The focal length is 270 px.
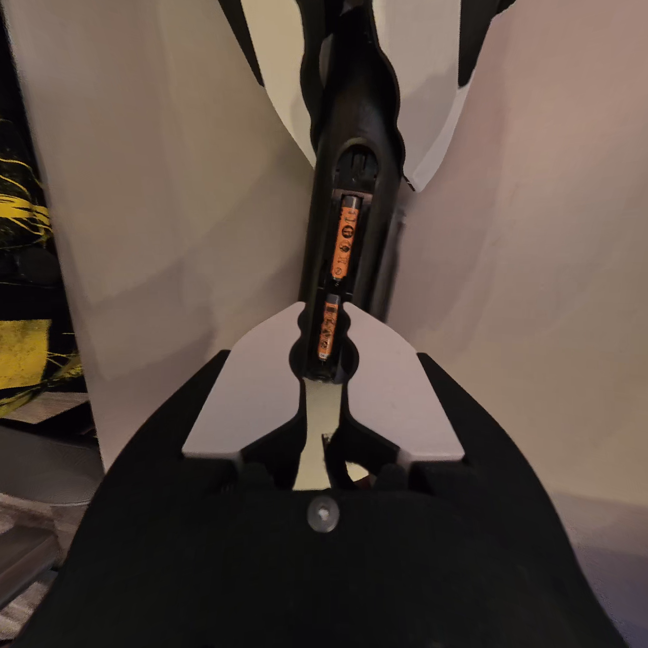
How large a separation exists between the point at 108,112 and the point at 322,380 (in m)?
0.254

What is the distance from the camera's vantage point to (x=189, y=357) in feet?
0.749

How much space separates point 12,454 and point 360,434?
0.457 m

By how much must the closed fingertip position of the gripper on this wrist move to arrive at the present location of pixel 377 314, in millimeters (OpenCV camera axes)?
(32, 3, 21)

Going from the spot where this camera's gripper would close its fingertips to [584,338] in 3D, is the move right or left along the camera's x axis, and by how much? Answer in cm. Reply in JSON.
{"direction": "right", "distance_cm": 14.9}

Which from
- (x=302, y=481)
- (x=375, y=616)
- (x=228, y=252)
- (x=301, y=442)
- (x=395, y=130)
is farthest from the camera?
(x=302, y=481)

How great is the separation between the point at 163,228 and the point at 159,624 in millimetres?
233

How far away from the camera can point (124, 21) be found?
188 millimetres

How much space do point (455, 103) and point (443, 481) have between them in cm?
12.4

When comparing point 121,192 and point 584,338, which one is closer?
point 584,338

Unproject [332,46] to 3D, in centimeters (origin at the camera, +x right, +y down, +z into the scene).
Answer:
(0.4, -12.4, 12.1)

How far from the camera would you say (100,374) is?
0.258 metres

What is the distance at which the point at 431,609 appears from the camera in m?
0.039

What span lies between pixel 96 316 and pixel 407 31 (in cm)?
29.4

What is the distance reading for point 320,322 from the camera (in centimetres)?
15.9

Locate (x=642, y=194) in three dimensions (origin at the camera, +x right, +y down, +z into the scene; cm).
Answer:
(16.2, -6.6, 13.8)

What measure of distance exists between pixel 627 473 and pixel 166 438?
0.809ft

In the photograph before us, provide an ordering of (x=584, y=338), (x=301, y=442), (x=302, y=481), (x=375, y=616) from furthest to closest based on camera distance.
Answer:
(x=302, y=481), (x=584, y=338), (x=301, y=442), (x=375, y=616)

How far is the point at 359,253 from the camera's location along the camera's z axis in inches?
5.52

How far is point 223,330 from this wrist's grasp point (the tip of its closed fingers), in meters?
0.108

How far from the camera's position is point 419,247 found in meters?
0.169

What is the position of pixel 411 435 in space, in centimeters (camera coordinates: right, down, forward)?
(2.2, 2.8, 6.8)

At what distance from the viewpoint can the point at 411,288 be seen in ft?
0.573

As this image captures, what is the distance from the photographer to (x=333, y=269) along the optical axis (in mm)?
146

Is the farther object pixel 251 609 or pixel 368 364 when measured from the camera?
pixel 368 364

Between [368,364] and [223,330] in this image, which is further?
[223,330]

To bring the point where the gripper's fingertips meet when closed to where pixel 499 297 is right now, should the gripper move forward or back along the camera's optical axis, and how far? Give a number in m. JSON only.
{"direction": "forward", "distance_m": 0.019}
